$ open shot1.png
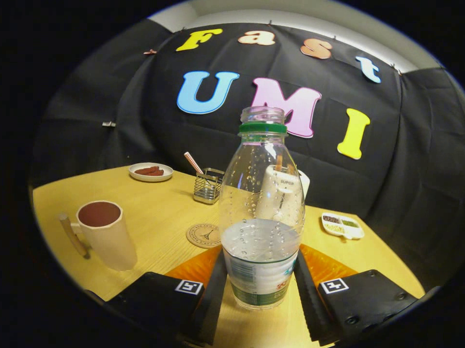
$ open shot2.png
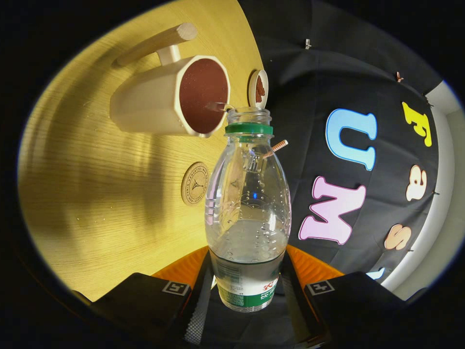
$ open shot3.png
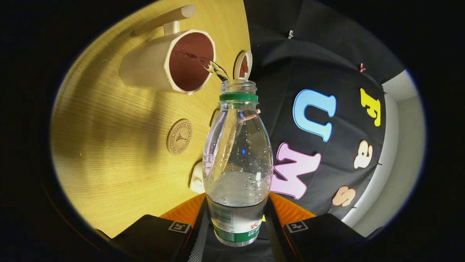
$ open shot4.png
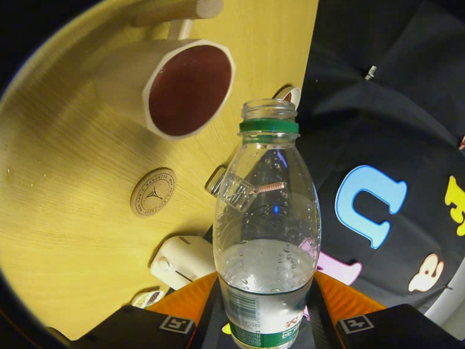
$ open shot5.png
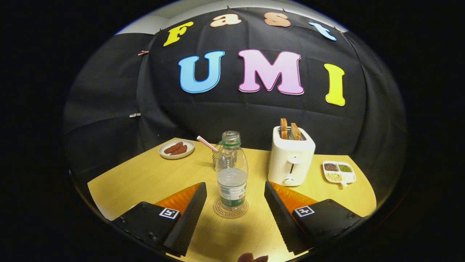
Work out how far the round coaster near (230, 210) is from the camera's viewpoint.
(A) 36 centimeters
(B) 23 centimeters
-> (B) 23 centimeters
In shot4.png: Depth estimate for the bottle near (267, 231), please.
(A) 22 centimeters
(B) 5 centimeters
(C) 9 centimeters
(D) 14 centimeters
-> (C) 9 centimeters
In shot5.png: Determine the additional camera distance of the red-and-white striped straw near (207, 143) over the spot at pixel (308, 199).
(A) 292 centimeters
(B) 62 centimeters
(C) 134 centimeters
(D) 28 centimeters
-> (D) 28 centimeters
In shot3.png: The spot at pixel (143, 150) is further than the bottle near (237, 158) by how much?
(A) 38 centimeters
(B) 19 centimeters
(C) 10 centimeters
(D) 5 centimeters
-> (C) 10 centimeters
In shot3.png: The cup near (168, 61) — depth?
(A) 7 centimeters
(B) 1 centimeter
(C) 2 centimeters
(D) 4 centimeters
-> (A) 7 centimeters
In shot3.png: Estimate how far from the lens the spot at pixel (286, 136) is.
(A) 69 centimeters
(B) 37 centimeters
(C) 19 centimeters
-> (A) 69 centimeters
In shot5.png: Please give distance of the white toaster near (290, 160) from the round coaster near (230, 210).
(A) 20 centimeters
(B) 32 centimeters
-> (A) 20 centimeters
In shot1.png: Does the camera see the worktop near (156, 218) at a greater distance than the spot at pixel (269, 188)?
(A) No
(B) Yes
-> (B) Yes
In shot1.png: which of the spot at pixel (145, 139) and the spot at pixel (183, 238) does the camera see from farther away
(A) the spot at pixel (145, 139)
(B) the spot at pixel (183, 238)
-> (A) the spot at pixel (145, 139)
